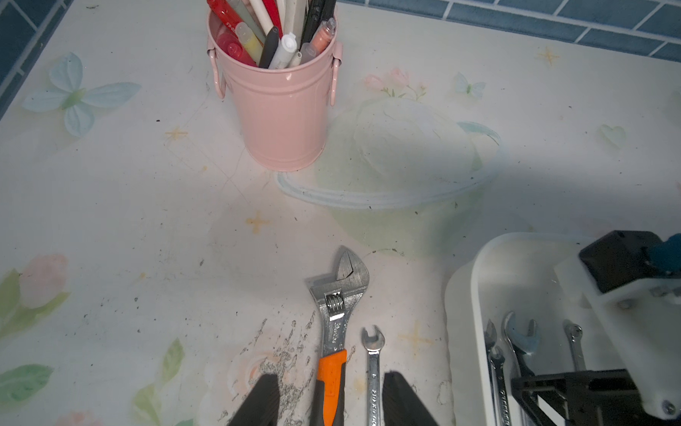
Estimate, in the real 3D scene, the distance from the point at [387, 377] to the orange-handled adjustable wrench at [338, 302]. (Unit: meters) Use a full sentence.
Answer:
Taking depth into account, the point at [387, 377] and the orange-handled adjustable wrench at [338, 302] are 0.147 m apart.
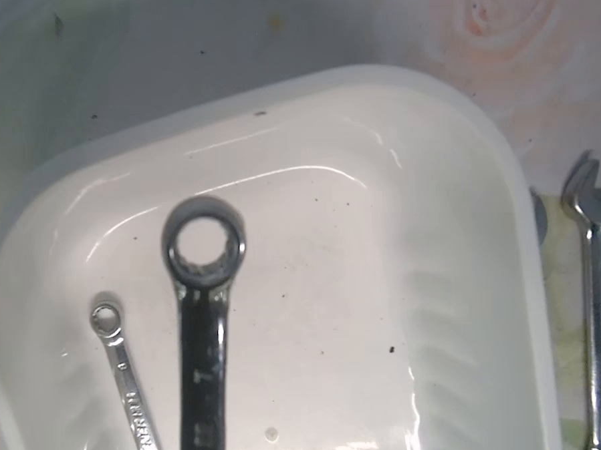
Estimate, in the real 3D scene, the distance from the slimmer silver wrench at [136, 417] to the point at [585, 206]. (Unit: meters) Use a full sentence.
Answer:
Taking depth into account, the slimmer silver wrench at [136, 417] and the point at [585, 206] are 0.208 m apart.
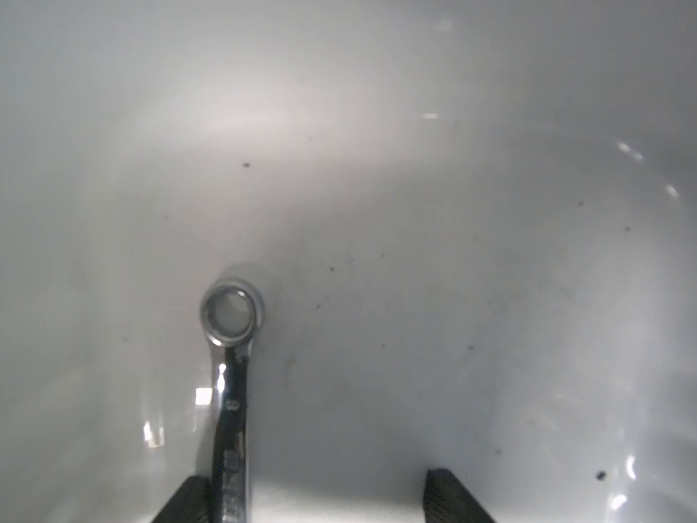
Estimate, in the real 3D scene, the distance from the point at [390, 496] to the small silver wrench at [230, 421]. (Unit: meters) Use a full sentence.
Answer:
Taking depth into account, the point at [390, 496] and the small silver wrench at [230, 421] are 0.048 m apart.
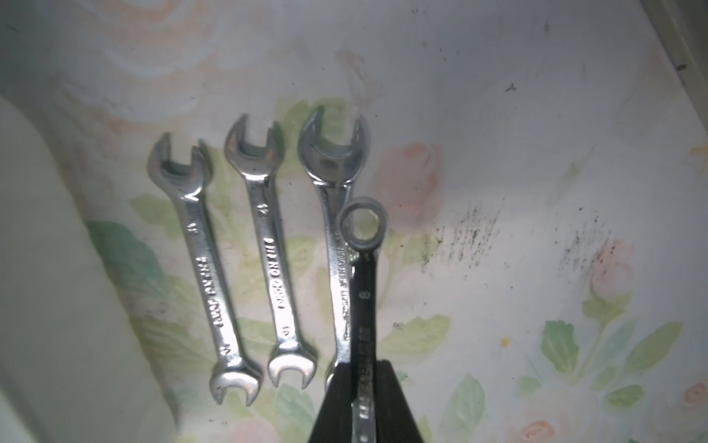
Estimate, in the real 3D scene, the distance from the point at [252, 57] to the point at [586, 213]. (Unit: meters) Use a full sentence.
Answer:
Taking depth into account, the point at [252, 57] and the point at [586, 213] are 0.217 m apart.
